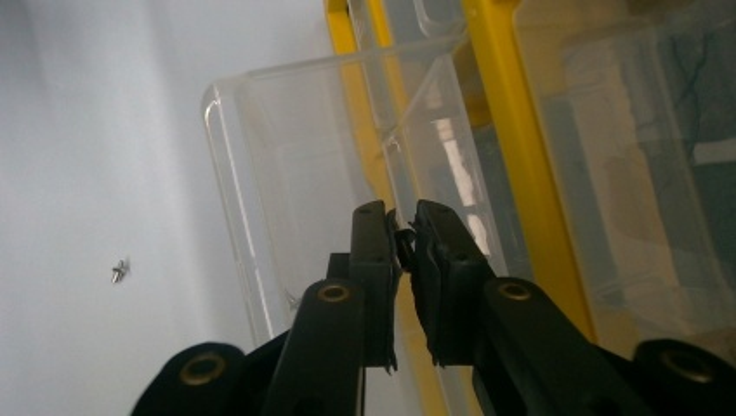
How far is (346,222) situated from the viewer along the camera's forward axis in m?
0.308

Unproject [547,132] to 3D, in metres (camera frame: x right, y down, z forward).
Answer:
(0.048, -0.020, 0.099)

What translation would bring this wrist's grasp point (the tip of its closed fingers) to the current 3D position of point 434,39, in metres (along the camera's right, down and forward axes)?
(0.013, -0.060, 0.007)

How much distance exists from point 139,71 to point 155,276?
16.1 cm

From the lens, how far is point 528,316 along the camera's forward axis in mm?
66

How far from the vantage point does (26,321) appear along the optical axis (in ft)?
0.889

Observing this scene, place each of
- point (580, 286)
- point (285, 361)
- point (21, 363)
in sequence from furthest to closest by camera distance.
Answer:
point (21, 363), point (580, 286), point (285, 361)

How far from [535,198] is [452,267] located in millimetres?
39

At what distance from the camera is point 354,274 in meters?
0.081

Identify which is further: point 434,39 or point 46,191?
point 46,191

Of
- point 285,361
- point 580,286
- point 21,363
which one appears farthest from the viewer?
point 21,363

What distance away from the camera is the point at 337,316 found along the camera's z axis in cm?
6.6

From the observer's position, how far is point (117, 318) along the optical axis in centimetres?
27.9

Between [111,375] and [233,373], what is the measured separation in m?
0.293

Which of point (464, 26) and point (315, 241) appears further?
point (315, 241)

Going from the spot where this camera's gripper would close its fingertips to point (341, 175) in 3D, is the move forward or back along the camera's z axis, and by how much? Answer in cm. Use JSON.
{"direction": "forward", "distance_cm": 19.8}

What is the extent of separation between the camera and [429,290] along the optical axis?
8.8 centimetres

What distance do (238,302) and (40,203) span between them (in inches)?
6.42

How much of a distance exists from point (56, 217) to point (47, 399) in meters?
0.131

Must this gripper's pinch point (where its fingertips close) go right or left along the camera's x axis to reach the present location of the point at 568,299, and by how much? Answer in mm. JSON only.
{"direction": "right", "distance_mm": 46}

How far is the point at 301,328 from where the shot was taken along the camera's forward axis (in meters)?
0.063

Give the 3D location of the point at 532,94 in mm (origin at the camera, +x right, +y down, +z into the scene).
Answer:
(44, -30, 101)

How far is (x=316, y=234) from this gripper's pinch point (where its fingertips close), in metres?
0.199

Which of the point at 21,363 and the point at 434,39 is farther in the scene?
the point at 21,363

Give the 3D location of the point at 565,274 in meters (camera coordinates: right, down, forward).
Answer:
(0.053, 0.018, 0.101)

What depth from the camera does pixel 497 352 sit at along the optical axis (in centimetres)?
7.0
